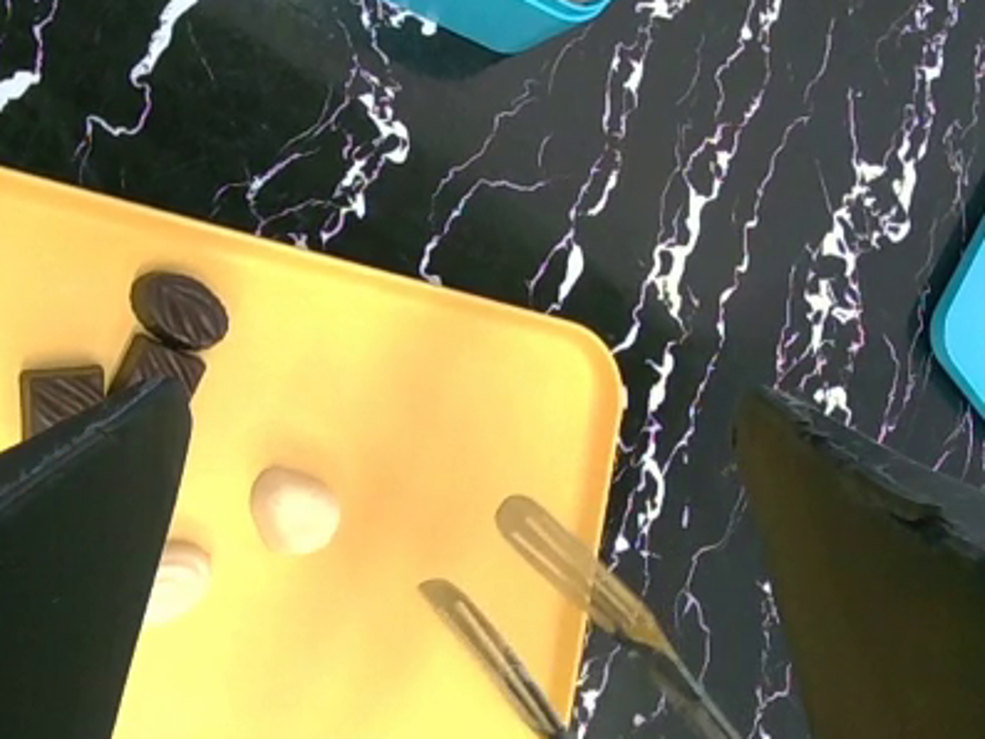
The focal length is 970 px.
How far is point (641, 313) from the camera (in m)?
0.456
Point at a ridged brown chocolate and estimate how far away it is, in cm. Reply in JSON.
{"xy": [179, 311], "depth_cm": 33.8}
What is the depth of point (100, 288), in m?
0.338
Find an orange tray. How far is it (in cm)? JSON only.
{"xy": [306, 720], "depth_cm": 36.8}
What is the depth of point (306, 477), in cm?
36.6
